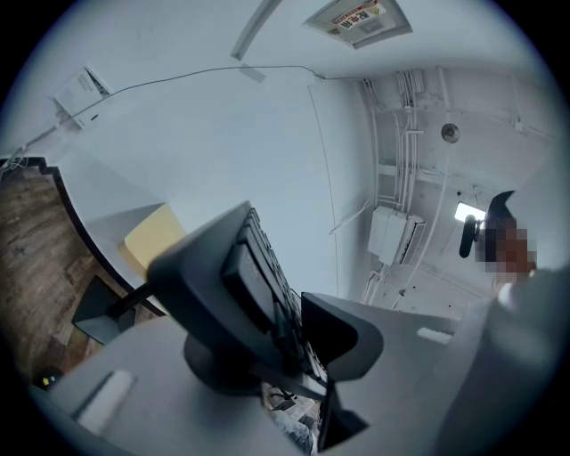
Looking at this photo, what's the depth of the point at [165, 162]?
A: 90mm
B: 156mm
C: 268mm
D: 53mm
B
